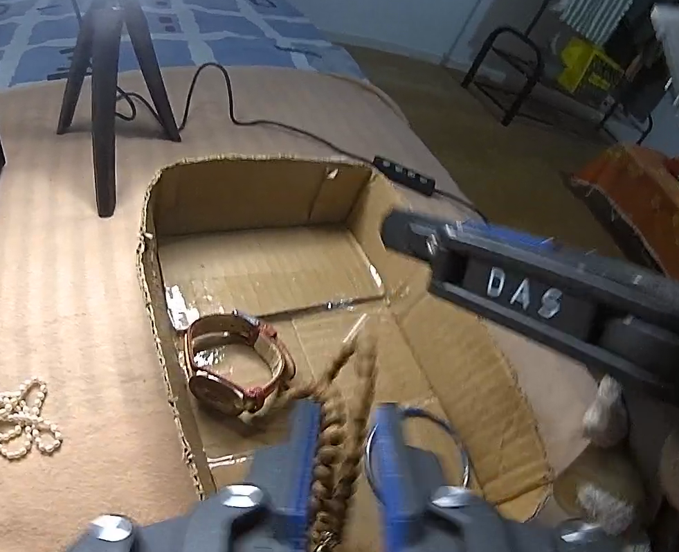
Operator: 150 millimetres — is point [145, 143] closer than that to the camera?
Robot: no
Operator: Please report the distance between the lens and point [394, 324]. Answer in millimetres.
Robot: 306 millimetres
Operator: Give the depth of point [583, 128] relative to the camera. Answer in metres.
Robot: 2.282 metres
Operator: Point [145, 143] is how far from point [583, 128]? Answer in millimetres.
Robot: 2715 millimetres
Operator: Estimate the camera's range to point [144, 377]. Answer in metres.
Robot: 0.224 metres
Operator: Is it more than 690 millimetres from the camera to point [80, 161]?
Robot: no
